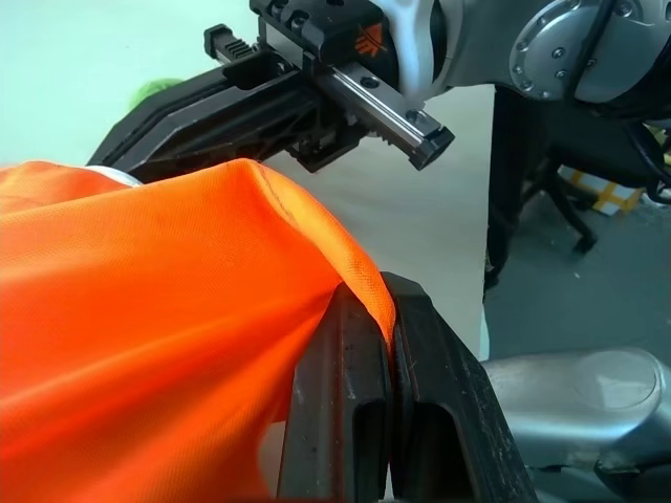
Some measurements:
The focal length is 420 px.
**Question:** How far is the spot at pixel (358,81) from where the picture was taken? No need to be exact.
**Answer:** The z-distance from the camera to the spot at pixel (358,81) is 0.12m.

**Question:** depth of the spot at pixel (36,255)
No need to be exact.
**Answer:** The spot at pixel (36,255) is at a depth of 0.08m.

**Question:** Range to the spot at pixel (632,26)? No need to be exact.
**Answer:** Looking through the camera, the spot at pixel (632,26) is about 0.16m away.

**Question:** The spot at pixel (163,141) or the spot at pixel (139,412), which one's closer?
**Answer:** Of the spot at pixel (139,412) and the spot at pixel (163,141), the camera is closer to the spot at pixel (139,412).

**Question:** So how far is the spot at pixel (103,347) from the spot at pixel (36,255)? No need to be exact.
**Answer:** The distance separating the spot at pixel (103,347) and the spot at pixel (36,255) is roughly 0.02m.

